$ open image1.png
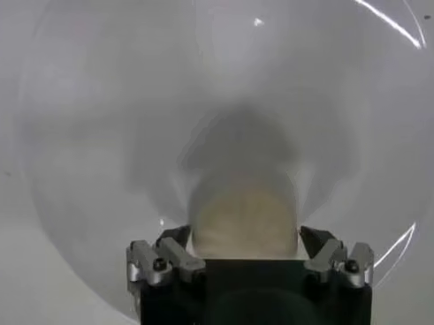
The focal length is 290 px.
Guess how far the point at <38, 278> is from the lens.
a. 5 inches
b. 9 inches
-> b.
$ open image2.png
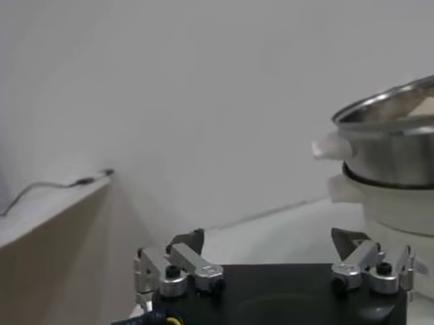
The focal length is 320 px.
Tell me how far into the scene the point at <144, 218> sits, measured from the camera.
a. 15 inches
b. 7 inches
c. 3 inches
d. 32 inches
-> d.
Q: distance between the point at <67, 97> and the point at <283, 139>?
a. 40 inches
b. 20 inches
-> b.
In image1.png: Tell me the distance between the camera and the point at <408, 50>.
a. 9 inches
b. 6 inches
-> a.
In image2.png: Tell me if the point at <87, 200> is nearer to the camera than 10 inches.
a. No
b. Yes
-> a.
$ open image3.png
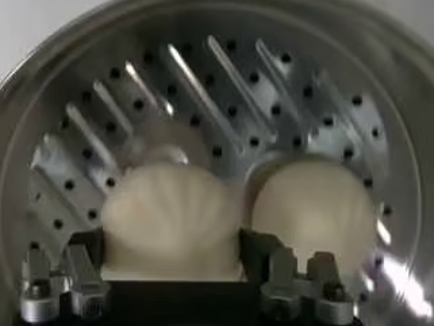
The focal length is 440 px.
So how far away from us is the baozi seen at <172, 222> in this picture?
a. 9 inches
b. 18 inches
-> a.
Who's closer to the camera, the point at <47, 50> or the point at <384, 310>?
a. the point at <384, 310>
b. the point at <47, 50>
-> b.
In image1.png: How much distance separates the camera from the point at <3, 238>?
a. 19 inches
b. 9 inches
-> b.
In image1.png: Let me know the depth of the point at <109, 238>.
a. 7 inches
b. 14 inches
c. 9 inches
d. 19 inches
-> c.
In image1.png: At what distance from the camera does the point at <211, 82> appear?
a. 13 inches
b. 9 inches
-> b.
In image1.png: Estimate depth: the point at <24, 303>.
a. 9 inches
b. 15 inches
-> a.
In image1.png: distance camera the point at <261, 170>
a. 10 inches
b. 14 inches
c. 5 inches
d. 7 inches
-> a.
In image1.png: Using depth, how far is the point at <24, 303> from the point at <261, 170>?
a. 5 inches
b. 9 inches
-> b.
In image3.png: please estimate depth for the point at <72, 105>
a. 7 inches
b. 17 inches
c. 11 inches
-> c.
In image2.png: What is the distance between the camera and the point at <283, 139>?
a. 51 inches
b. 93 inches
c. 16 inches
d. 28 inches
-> d.
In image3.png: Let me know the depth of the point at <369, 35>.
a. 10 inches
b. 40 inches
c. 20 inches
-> a.
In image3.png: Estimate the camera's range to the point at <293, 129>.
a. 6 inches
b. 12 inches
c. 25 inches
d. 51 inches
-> b.
